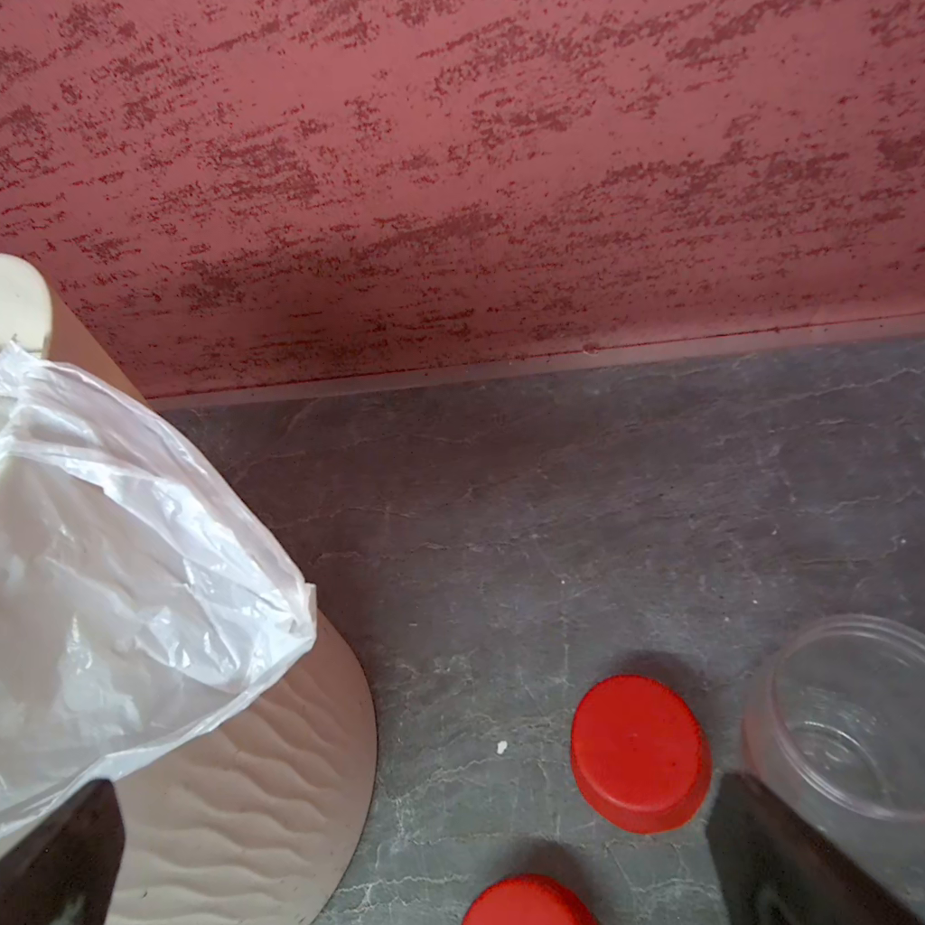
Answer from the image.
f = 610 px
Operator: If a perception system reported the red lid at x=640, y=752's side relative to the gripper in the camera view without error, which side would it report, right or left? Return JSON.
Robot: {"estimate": "right"}
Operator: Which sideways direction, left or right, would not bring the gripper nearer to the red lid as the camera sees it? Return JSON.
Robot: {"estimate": "left"}
